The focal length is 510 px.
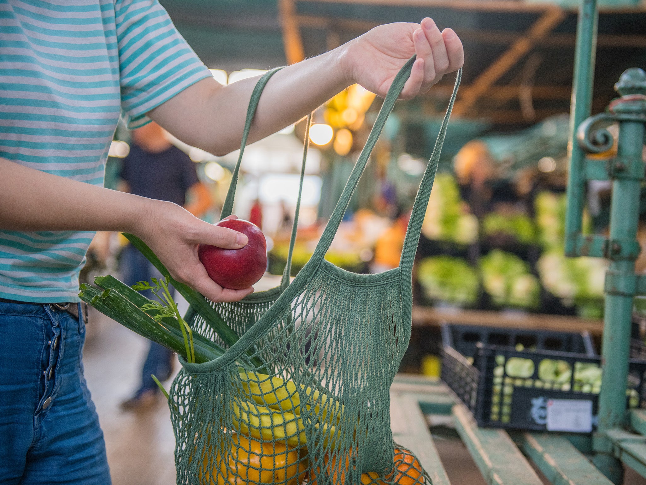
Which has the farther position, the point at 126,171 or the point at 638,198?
the point at 126,171

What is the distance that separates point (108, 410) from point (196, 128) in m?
2.51

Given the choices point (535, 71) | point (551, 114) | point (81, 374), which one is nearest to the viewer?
point (81, 374)

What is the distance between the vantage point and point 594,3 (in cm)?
146

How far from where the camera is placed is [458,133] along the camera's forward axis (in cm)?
1071

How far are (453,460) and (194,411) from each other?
180 centimetres

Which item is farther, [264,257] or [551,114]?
[551,114]

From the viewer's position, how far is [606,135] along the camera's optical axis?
4.51ft

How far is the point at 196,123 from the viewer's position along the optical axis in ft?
3.58

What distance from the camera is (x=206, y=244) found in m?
0.88

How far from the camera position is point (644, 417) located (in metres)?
1.35

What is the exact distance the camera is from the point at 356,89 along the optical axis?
5270 mm

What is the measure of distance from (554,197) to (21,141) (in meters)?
3.55

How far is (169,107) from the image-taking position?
1093mm

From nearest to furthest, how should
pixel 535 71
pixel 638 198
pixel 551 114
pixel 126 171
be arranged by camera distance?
1. pixel 638 198
2. pixel 126 171
3. pixel 535 71
4. pixel 551 114

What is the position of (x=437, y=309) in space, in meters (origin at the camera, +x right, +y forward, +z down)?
(0.71, 3.18, 0.41)

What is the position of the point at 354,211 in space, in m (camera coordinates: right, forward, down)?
(0.52, 8.51, -0.52)

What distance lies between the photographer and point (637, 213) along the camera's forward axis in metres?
1.44

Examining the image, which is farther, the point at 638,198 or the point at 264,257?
the point at 638,198

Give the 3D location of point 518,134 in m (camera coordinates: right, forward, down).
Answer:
(4.04, 10.61, -2.23)

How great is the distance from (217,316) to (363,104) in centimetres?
477

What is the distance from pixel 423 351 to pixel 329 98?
2532mm

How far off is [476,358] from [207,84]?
1.09 metres
